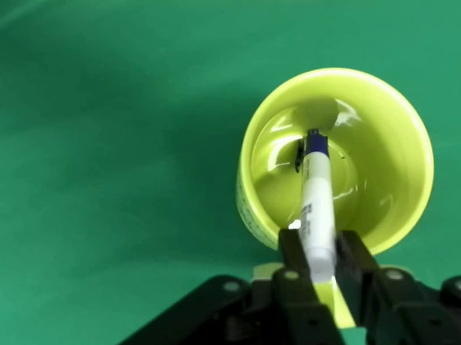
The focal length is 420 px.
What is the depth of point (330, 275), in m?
0.161
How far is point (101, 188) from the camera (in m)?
0.272
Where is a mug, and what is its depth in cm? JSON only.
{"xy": [423, 161], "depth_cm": 18.6}
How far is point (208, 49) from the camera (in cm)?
28.5
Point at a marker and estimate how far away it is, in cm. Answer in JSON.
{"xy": [316, 190], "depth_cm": 19.6}
